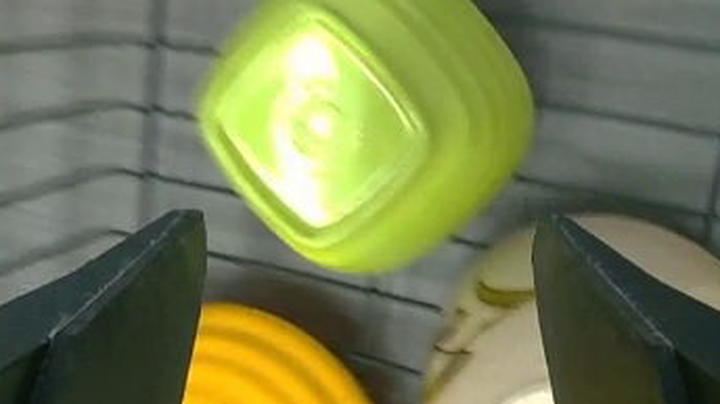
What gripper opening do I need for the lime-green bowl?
9.4 centimetres
